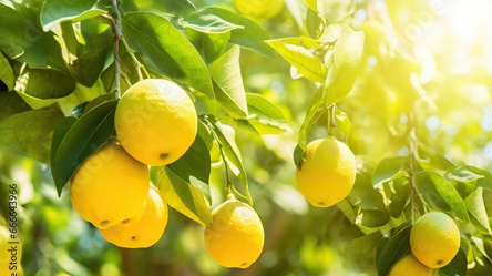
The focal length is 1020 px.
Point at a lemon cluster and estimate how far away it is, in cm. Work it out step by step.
Position in the image: (129, 163)
Opposite edges: (106, 238), (168, 81)
Size in the image = √((168 − 106)² + (238 − 81)²) = 169 px
Physical size ≈ 13.8 cm
Distance from the camera = focal length × physical size ÷ size in the image = 1020 × 13.8 ÷ 169 = 83.3 cm
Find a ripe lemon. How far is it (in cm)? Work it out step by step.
Position in the image: (109, 186)
Opposite edges: (84, 218), (131, 157)
Size in the image = √((131 − 84)² + (218 − 157)²) = 77 px
Physical size ≈ 6.3 cm
Distance from the camera = focal length × physical size ÷ size in the image = 1020 × 6.3 ÷ 77 = 83.5 cm
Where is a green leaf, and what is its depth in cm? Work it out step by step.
Position in the image: (81, 141)
Opposite edges: (52, 176), (113, 100)
Size in the image = √((113 − 52)² + (176 − 100)²) = 97 px
Physical size ≈ 8.1 cm
Distance from the camera = focal length × physical size ÷ size in the image = 1020 × 8.1 ÷ 97 = 85.2 cm
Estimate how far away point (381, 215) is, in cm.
108.9
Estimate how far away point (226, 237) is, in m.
0.97
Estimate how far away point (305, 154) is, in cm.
98.6
